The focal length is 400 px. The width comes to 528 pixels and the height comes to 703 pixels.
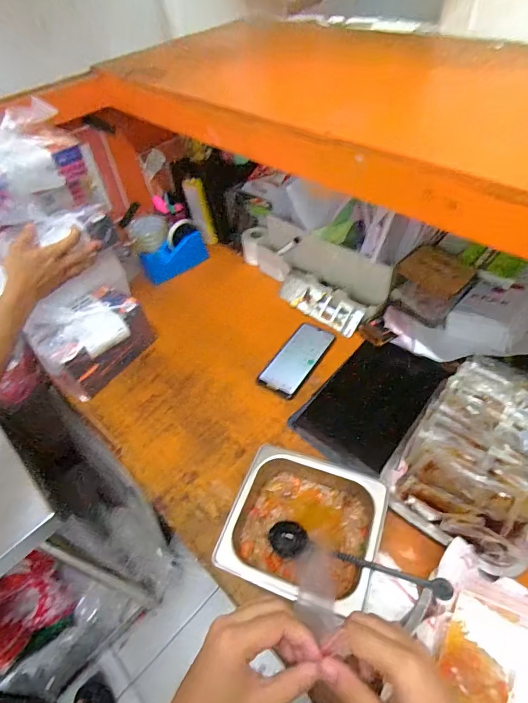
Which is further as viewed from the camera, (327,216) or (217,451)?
(327,216)

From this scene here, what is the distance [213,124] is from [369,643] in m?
0.673

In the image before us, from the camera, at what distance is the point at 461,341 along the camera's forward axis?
2.393 feet

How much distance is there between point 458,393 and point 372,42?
2.105 feet

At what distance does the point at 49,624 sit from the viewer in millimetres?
997

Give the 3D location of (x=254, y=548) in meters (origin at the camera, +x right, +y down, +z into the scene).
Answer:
(-0.012, 0.242, 0.489)

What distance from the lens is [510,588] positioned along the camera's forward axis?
1.489ft

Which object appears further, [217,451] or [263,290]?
[263,290]

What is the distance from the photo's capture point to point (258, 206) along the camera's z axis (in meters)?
0.989

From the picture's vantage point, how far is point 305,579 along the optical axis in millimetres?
466

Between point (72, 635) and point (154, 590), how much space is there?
0.228 meters

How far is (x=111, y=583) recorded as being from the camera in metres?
1.074

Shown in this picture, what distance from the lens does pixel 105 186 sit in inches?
37.13

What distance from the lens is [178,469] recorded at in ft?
2.110

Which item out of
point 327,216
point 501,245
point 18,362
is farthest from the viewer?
point 327,216

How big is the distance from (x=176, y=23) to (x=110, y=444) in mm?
1170

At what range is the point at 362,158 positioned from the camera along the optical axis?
0.463 meters

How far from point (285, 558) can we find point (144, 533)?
2.543 feet

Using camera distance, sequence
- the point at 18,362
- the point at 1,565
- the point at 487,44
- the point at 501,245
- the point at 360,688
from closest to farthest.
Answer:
the point at 360,688 < the point at 501,245 < the point at 1,565 < the point at 487,44 < the point at 18,362

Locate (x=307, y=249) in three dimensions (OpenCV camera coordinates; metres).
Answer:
(0.095, -0.222, 0.868)

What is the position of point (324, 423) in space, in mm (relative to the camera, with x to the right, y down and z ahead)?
(102, 121, 671)

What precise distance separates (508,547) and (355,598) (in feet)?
0.615

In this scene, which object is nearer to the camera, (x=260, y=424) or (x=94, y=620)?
(x=260, y=424)
